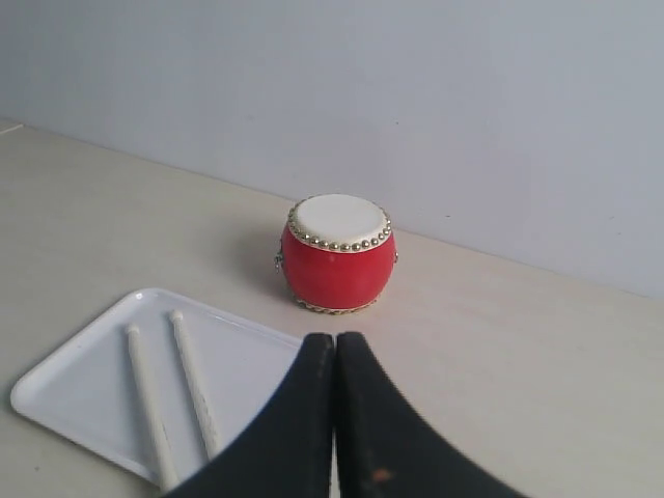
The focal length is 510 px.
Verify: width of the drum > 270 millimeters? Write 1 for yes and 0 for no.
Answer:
0
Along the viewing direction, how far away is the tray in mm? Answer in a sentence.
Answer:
I'd estimate 477 millimeters.
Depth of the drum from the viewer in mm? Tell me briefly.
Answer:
Looks like 536 millimeters.
